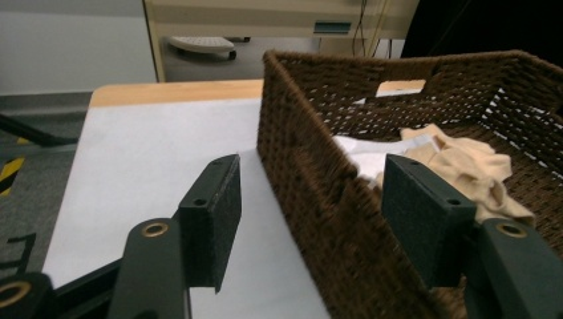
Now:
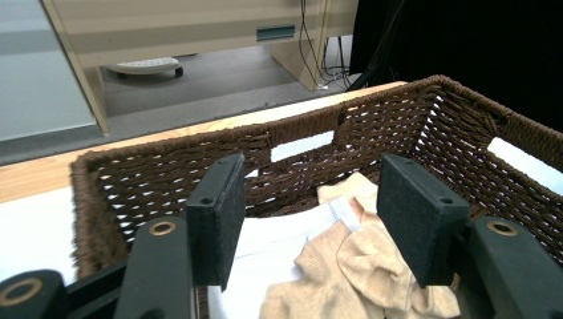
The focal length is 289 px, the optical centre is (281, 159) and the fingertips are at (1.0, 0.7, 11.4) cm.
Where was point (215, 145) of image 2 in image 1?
[347, 67]
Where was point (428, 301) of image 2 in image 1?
[501, 200]
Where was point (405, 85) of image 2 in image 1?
[489, 53]
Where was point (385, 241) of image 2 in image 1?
[467, 160]
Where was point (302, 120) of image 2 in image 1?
[408, 63]
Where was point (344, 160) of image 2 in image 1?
[427, 109]
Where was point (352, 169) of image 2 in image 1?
[429, 122]
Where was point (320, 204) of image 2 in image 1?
[404, 139]
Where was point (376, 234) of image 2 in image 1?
[459, 155]
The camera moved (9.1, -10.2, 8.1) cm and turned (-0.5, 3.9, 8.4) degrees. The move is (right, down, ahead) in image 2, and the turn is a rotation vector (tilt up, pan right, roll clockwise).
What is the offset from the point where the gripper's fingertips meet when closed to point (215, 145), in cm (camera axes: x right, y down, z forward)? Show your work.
Match in image 1: (347, 67)
Lens distortion: small
Without the rotation = (347, 67) rotated by (0.5, -3.9, -8.4) degrees = (313, 58)
Disparity in x = 313 - 215 = 98 px
Pixels from centre = 313 - 281 = 32 px
Depth = (focal length · move right - pixels from centre · move ahead) / disparity = (289 · 9.1 - 32 · 8.1) / 98 = (2629.9 - 259.2) / 98 = 2370.7 / 98 = 24.2 cm
Right of the camera = (x - centre x) · depth / focal length = (215 - 281) · 24.2 / 289 = -5.5 cm
Down from the camera = (y - centre y) · depth / focal length = (145 - 159) · 24.2 / 289 = -1.2 cm
Offset = (right, down, depth) - fingertips = (-5.5, -1.2, 24.2) - (1.0, 0.7, 11.4) = (-6.5, -1.9, 12.8) cm
Between the fingers? no
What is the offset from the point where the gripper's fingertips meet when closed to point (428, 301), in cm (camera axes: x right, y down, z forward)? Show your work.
Match in image 1: (501, 200)
Lens distortion: small
Without the rotation = (501, 200) rotated by (0.5, -3.9, -8.4) degrees = (475, 166)
Disparity in y = 166 - 301 = -135 px
Pixels from centre = 166 - 159 = 7 px
Depth = (focal length · move down - pixels from centre · move ahead) / disparity = (289 · (-10.2) - 7 · 8.1) / (-135) = (-2947.8 - 56.7) / (-135) = -3004.5 / (-135) = 22.3 cm
Right of the camera = (x - centre x) · depth / focal length = (428 - 281) · 22.3 / 289 = 11.3 cm
Down from the camera = (y - centre y) · depth / focal length = (301 - 159) · 22.3 / 289 = 11.0 cm
Offset = (right, down, depth) - fingertips = (11.3, 11.0, 22.3) - (1.0, 0.7, 11.4) = (10.3, 10.3, 10.9) cm
Between the fingers? no
